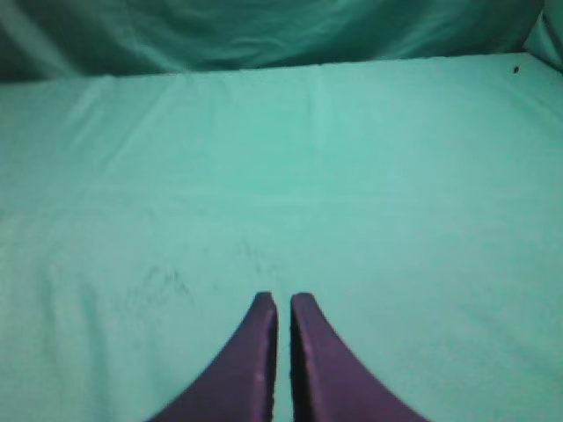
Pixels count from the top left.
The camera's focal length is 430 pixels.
**Can you tell how far the spot at <154, 178> is from the camera, in inches? Round it. Leave out the unit.**
18

**Please report the distance between the lens and the spot at <230, 180>. I need it in inches. Round it. Leave out the unit.**
17

**Tell me how far into the scene the spot at <415, 386> sits, measured from the camera. I need it in inches. Round it. Leave out the unit.**
10

**Give me the range from the camera to the spot at <405, 84>. I need it in inches. Round it. Leave out the unit.**
22

**distance camera the spot at <336, 188>
I need it in inches. Round it. Leave out the unit.**
16

**The spot at <407, 301> vs the spot at <549, 138>: is the first one farther from the camera?**
no

